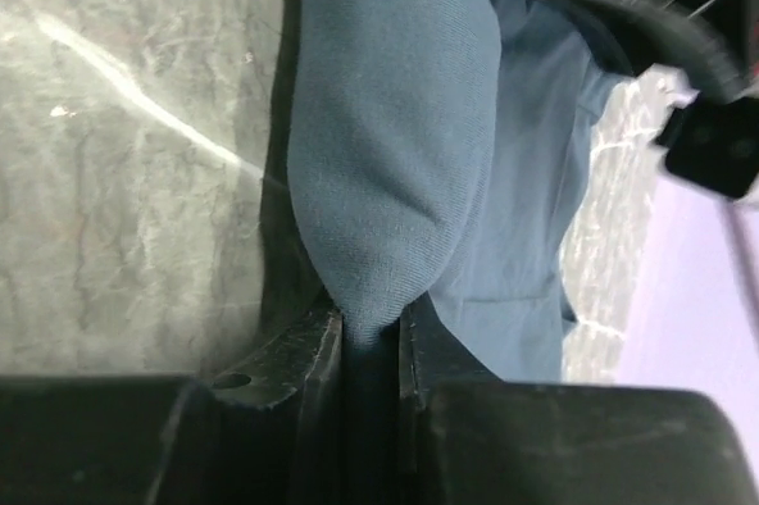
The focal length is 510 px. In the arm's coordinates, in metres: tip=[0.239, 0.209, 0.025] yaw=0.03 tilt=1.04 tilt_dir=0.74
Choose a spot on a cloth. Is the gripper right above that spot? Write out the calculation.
Cloth: at (451, 95)
Spot straight below the gripper: (330, 271)
Gap right in the image: about 0.004 m
Gap up in the image: about 0.055 m
Image right, in the arm's axes = (cos(yaw), sin(yaw)) = (cos(0.03), sin(0.03)) = (1.000, 0.030)
Image up, in the arm's axes = (-sin(yaw), cos(yaw)) = (-0.030, 1.000)
Move = gap right * image right + gap up * image up = 0.004 * (1.000, 0.030) + 0.055 * (-0.030, 1.000) = (0.002, 0.055) m
Target = tip + move = (0.239, 0.209) + (0.002, 0.055) = (0.241, 0.264) m
Distance to move = sqrt(0.002^2 + 0.055^2) = 0.055 m
Lined up (within 0.02 m)? 0.055 >= 0.02, so no
